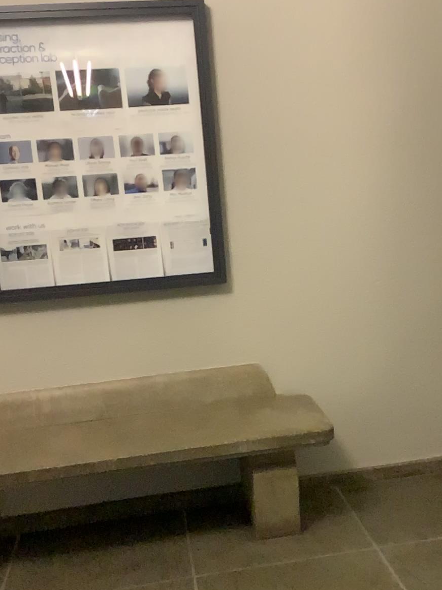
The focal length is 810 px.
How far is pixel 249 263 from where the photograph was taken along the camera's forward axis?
135 inches

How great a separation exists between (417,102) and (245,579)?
6.71ft

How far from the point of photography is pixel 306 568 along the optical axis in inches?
113

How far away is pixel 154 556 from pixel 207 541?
0.22 meters

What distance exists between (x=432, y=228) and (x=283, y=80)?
35.6 inches

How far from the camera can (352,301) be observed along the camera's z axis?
11.4 feet

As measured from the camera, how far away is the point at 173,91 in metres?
3.27

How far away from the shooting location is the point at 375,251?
136 inches

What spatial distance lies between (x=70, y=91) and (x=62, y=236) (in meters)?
0.57

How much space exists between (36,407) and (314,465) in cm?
124

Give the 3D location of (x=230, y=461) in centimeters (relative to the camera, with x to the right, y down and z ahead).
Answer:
(4, 67, 325)

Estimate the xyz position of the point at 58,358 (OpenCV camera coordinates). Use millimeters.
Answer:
(-670, 264, 3396)

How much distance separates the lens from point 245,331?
347 centimetres

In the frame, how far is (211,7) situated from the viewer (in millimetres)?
3250

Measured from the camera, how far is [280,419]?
126 inches

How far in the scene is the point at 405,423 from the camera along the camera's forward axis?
3.60 m

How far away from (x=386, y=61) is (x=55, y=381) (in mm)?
1922

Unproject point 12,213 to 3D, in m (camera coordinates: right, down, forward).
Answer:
(-0.82, -0.32, 3.28)
